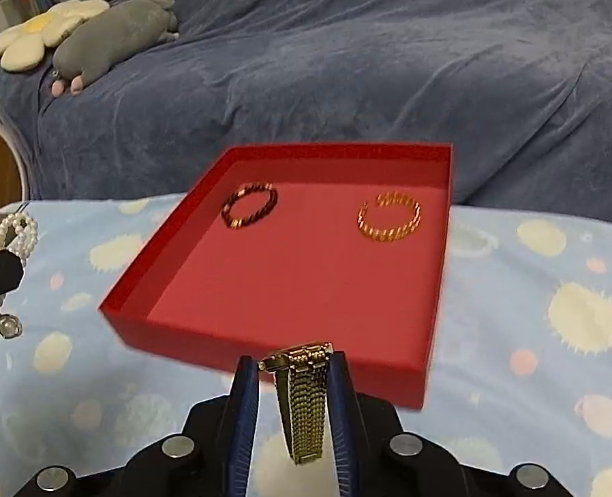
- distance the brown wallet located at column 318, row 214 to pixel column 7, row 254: Brown wallet not visible
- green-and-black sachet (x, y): No green-and-black sachet visible
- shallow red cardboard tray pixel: column 399, row 374
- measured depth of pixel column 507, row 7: 830 millimetres
